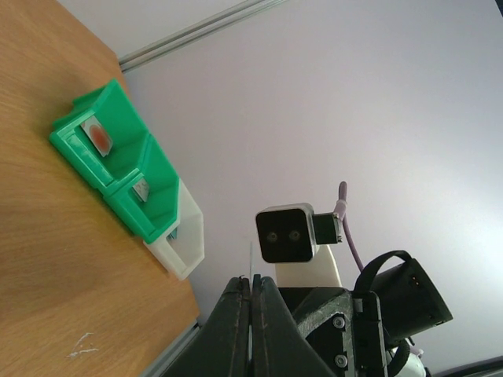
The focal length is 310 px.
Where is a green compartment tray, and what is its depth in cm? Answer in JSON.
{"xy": [137, 157], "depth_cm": 51.7}
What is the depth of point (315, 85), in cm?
76.6
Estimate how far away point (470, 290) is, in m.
0.668
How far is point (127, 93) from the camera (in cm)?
80.1
